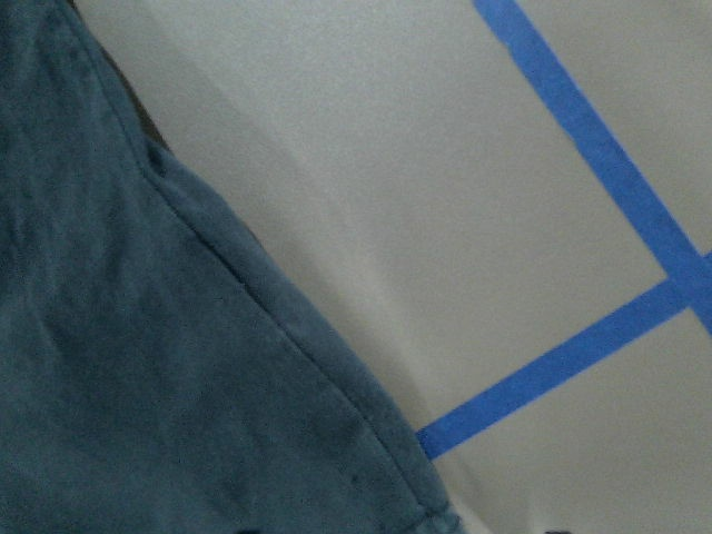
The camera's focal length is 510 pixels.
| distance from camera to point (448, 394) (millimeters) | 158 |
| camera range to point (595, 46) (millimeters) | 147 |
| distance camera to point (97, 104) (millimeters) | 169 |
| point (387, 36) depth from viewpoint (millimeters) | 158 |
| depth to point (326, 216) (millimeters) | 163 |
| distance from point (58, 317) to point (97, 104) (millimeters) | 73 |
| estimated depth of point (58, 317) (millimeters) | 174 |
